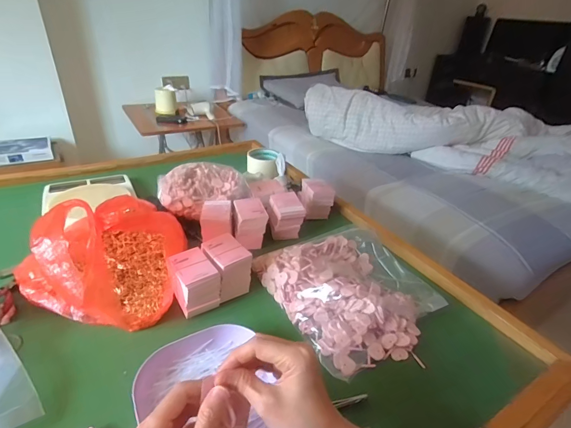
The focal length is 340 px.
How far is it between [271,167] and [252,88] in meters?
1.398

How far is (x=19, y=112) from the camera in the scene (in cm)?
156.0

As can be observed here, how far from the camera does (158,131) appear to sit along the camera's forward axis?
168.0 centimetres

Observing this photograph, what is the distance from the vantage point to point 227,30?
1778 millimetres

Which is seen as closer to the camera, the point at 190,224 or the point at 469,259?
the point at 190,224

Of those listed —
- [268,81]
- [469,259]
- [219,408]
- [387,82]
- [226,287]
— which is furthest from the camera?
[387,82]

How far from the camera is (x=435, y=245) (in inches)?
41.56

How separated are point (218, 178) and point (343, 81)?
197.4 cm

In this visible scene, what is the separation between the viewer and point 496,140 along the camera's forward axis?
1.319m

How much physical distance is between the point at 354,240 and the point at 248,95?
160.5cm

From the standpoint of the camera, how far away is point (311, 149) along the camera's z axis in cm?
155.2

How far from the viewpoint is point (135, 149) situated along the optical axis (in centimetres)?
203.8

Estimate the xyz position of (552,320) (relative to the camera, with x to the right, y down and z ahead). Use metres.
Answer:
(1.016, 0.404, 1.283)

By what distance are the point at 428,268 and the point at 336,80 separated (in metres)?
1.838

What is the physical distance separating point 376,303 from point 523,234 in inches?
40.09

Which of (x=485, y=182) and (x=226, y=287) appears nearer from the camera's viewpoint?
(x=226, y=287)

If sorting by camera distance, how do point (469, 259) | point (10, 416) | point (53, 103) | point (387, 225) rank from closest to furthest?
1. point (10, 416)
2. point (469, 259)
3. point (387, 225)
4. point (53, 103)

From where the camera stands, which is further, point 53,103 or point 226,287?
point 53,103

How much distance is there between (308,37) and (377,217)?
140.3 cm

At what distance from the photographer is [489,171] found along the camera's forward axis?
1.289 m

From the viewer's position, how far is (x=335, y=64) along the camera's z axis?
7.369 feet

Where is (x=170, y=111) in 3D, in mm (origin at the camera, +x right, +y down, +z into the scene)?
(-619, -552, 1810)

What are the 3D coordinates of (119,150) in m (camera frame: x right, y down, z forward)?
(-0.999, -0.383, 2.024)
